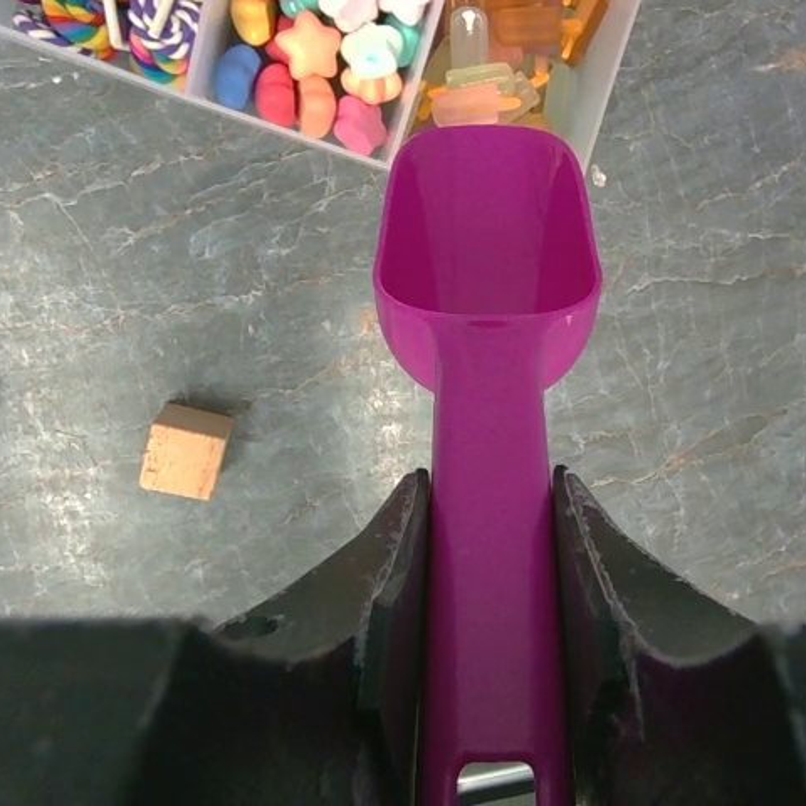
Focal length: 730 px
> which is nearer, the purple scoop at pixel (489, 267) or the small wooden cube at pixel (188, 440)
It's the purple scoop.
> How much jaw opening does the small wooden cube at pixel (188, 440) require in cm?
About 3.0 cm across.
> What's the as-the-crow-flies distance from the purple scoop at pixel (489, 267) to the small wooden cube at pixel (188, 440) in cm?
It's about 19.7 cm.
